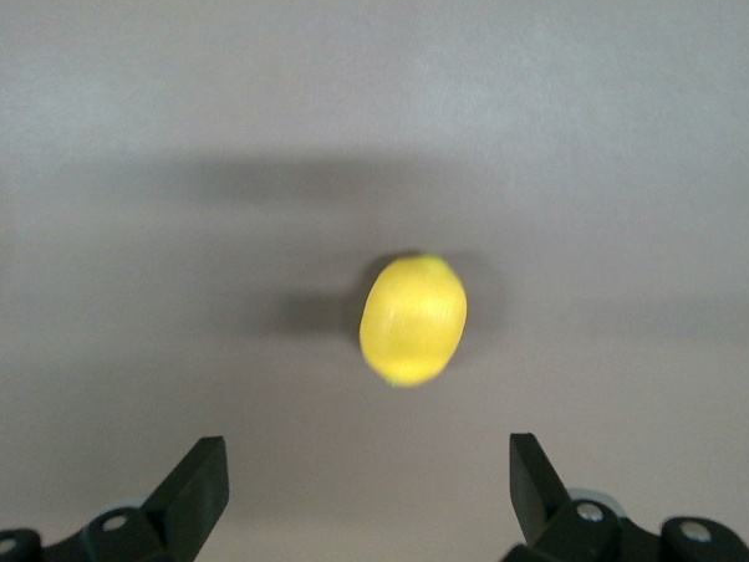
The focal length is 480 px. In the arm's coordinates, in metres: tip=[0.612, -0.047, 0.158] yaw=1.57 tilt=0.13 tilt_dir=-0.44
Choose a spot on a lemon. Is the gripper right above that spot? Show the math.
Lemon: pixel (416, 306)
Going straight down, the gripper lands at: (391, 324)
Offset right in the image ≈ 0.015 m
Offset up in the image ≈ 0.010 m
Image right, in the arm's axes = (cos(yaw), sin(yaw)) = (cos(1.57), sin(1.57)) = (0.001, 1.000)
Image up, in the arm's axes = (-sin(yaw), cos(yaw)) = (-1.000, 0.001)
Move = offset right * image right + offset up * image up = 0.015 * (0.001, 1.000) + 0.010 * (-1.000, 0.001) = (-0.010, 0.015) m
Goal = tip + move = (0.612, -0.047) + (-0.010, 0.015) = (0.602, -0.032) m
Length of the move = sqrt((-0.010)^2 + 0.015^2) = 0.018 m
Lined up (within 0.02 m)? 0.018 < 0.02, so yes
